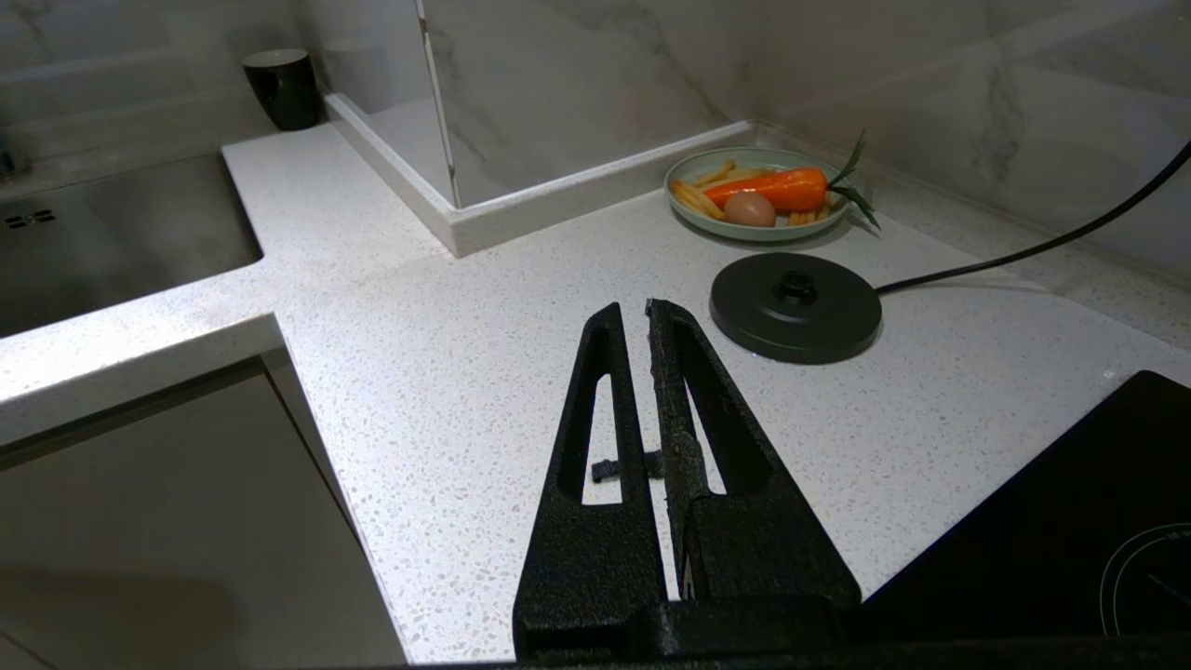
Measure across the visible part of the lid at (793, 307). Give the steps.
Real span ≈ 13.8 cm
Edge pixels: (711, 294), (880, 322)
Span in pixels = √((880 − 711)² + (322 − 294)²) = 171 px
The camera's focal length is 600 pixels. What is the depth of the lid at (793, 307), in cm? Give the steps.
Depth = focal length × real span ÷ span in pixels = 600 × 13.8 ÷ 171 = 48.4 cm
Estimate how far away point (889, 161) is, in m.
0.638
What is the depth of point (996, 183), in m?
0.554
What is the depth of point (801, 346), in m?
0.461
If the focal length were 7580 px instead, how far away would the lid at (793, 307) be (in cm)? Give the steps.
Depth = focal length × real span ÷ span in pixels = 7580 × 13.8 ÷ 171 = 611.7 cm
